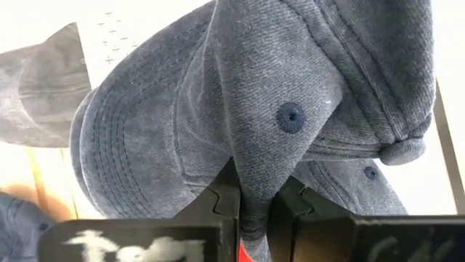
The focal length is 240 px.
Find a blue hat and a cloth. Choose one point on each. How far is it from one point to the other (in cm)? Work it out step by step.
Blue hat: pixel (25, 223), depth: about 29.7 cm
Cloth: pixel (44, 77), depth: about 29.8 cm
Gap in the image plane: about 18.7 cm
Depth gap = 29.8 - 29.7 = 0.1 cm
Straight-line distance = sqrt(gap in the image plane^2 + depth gap^2) = sqrt(18.7^2 + 0.1^2) = 18.7 cm
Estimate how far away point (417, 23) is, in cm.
8.2
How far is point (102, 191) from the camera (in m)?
0.152
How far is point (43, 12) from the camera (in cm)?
34.7
